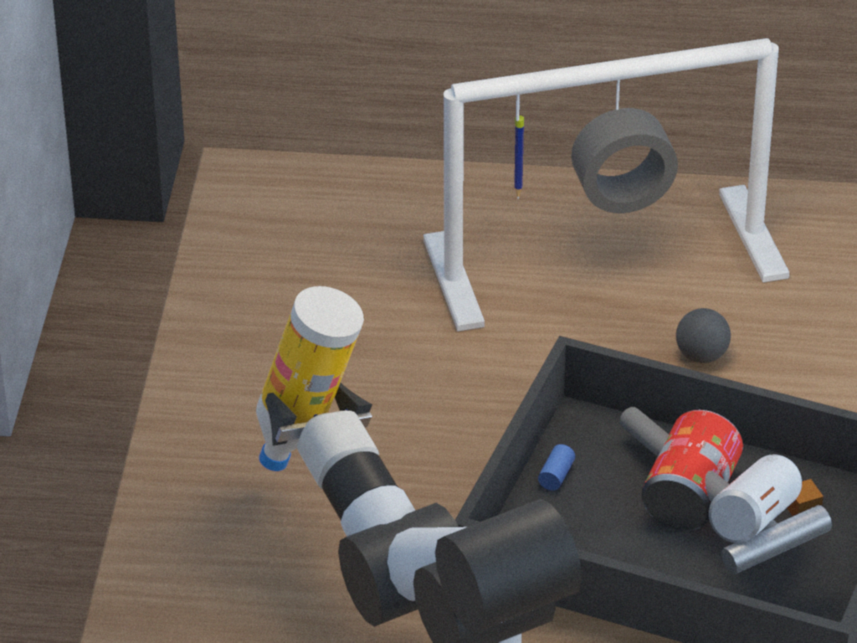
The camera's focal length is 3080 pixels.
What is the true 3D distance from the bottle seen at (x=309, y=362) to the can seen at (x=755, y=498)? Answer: 1.5 ft.
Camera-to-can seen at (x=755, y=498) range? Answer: 9.7 ft.
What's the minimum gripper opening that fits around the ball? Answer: 0.2 ft.
